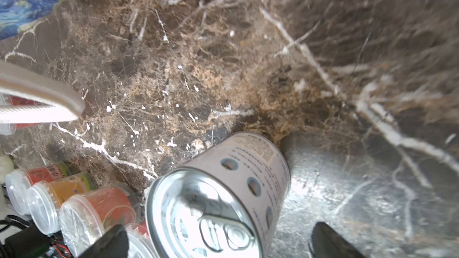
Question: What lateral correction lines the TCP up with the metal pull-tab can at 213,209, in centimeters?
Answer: 0.4 cm left.

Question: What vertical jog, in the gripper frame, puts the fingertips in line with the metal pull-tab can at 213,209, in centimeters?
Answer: 0.9 cm up.

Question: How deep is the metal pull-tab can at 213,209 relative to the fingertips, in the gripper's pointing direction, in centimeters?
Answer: 0.6 cm.

